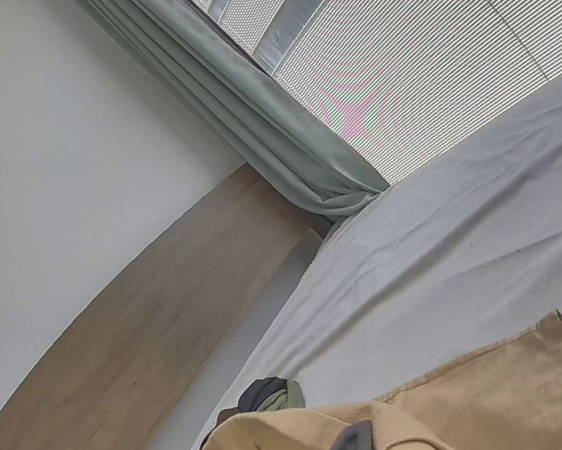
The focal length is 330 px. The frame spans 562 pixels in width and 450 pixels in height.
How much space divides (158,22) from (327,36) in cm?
71.3

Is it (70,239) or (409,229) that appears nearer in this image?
(409,229)

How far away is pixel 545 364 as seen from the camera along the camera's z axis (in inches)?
7.75

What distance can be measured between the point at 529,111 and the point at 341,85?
0.71m

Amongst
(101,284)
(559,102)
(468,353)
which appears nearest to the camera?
(468,353)

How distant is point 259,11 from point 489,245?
4.055 feet

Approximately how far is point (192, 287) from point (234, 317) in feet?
0.57

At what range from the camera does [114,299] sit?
3.341 feet

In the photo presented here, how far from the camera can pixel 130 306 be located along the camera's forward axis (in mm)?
1026

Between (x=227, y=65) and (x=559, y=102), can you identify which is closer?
(x=559, y=102)

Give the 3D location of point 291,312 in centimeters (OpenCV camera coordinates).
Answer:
(2.7, 26.3, 99.8)

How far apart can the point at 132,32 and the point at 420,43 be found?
3.928ft

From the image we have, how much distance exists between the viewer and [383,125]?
46.58 inches

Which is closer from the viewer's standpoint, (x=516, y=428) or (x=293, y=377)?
(x=516, y=428)

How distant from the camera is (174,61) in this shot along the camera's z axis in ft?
4.39

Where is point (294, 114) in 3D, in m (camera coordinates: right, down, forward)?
(0.040, -0.426, 1.268)

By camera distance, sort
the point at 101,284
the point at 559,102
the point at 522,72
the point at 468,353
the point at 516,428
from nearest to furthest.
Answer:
the point at 516,428 → the point at 468,353 → the point at 559,102 → the point at 522,72 → the point at 101,284

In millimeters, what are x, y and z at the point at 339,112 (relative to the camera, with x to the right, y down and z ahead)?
(212, -439, 1257)

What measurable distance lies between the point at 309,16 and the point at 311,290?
37.63 inches

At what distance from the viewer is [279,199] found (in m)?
1.44

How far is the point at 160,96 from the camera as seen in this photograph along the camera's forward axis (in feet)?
4.83

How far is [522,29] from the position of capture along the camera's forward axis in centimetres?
73.1

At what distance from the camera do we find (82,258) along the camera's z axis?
1.06 m
